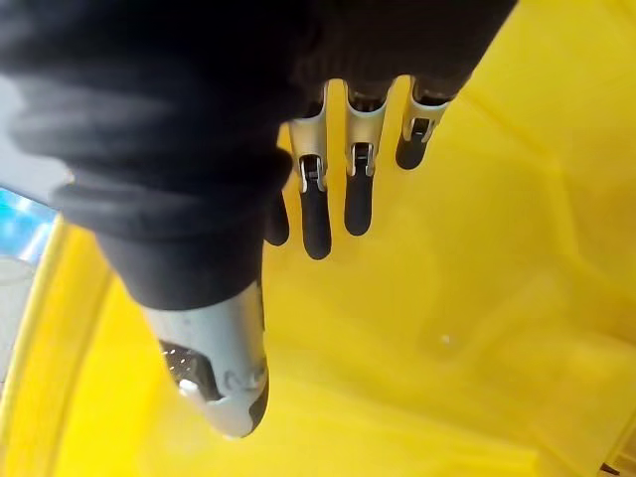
depth of the spot at pixel <349, 100>
[mm] A rough figure will do. Don't use digits. -> One hundred twenty-one millimetres
The spot at pixel <19, 73> and the spot at pixel <409, 59>: which is further from the camera? -> The spot at pixel <409, 59>
Between the spot at pixel <19, 73> and the spot at pixel <155, 113>, how far is it? [mm] A rough figure will do. Don't use digits. -> Eighteen millimetres
Based on this photo, what's the distance between the spot at pixel <229, 301> and the spot at pixel <409, 59>? [mm] A rough figure will do. Don't use digits. -> Seventy-three millimetres
The spot at pixel <155, 113> closer than the spot at pixel <229, 301>? -> Yes
Please tell me the depth of the spot at pixel <240, 274> as seen from the camera. [mm] A rough figure will do. Don't use digits. -> Sixty-five millimetres
